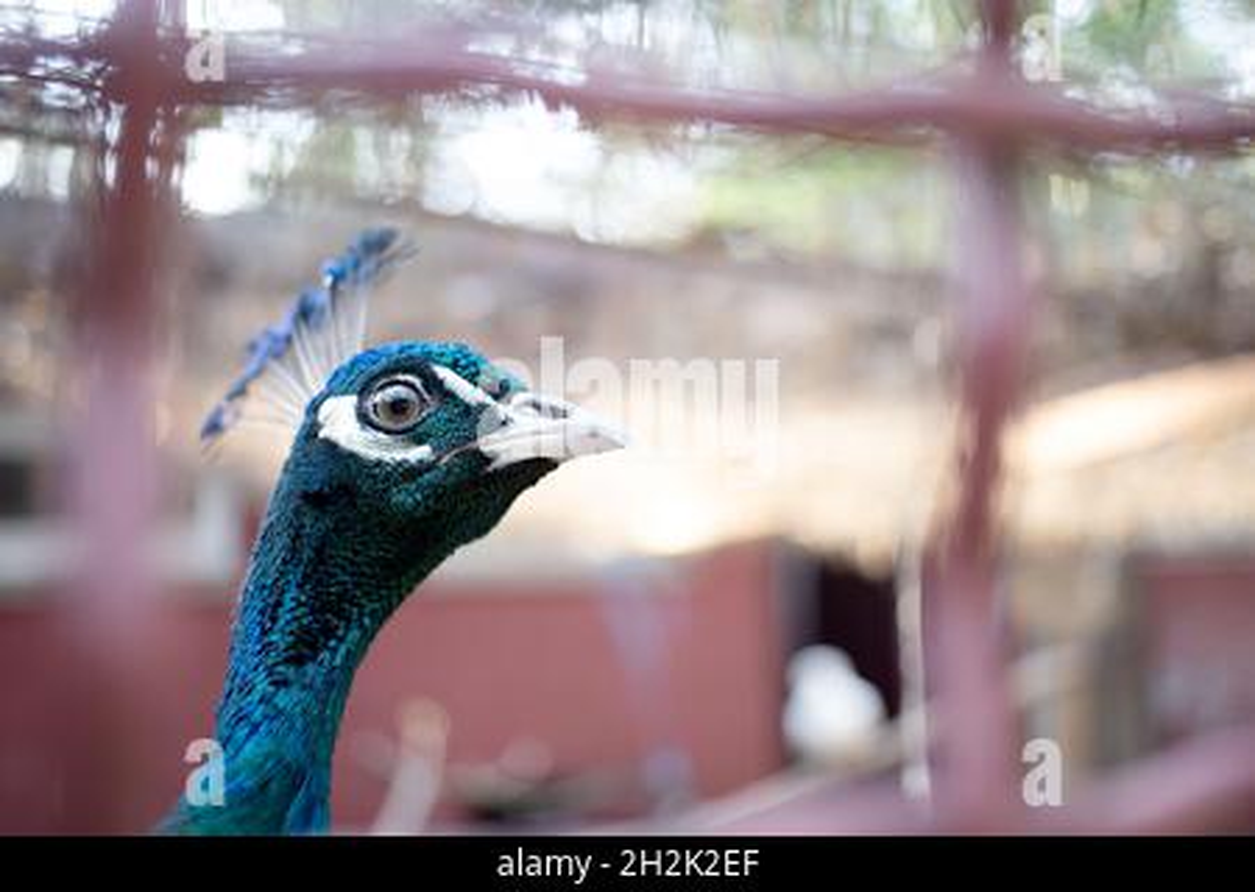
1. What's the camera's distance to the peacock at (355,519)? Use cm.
61.7 cm
